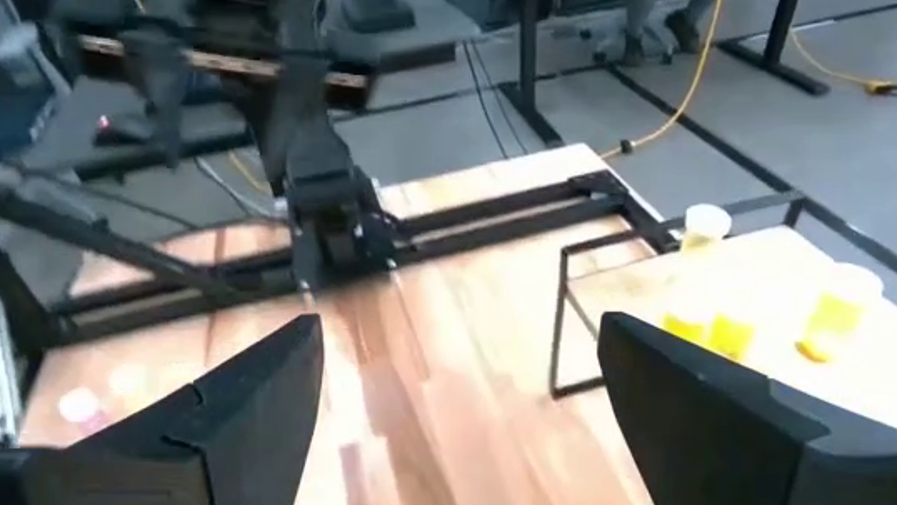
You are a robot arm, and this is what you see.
The along-axis distance from the fingertips to the white cap at pixel <709, 222> works out to 10 in.
The left/right gap between the gripper fingers and the white cap at pixel <709, 222> measures 7 in right.
